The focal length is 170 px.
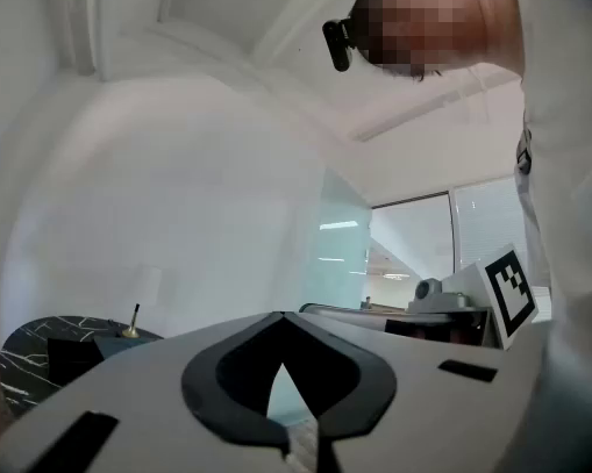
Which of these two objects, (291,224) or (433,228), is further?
(433,228)

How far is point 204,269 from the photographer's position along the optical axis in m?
0.926

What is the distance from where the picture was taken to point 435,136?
5.227 ft

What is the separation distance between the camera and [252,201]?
1.133 meters

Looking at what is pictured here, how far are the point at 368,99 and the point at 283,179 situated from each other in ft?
5.301

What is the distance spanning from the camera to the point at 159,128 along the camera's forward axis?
775mm

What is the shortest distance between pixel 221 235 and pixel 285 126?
1075 millimetres

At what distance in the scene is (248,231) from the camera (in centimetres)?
110.5

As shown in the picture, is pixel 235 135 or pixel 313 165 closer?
pixel 235 135

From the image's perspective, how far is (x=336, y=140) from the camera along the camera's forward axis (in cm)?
203.4

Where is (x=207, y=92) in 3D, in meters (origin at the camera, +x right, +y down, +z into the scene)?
(-0.637, -1.065, 0.957)

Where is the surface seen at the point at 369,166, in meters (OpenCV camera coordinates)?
(0.943, -0.875, 2.061)

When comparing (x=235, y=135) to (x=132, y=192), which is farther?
(x=235, y=135)

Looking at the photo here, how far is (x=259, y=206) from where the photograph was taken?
116.3 centimetres

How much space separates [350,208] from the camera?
1.693m

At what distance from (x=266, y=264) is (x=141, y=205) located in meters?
0.846

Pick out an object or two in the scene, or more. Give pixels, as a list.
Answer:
- table [43,351]

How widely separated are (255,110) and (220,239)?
1.061 m
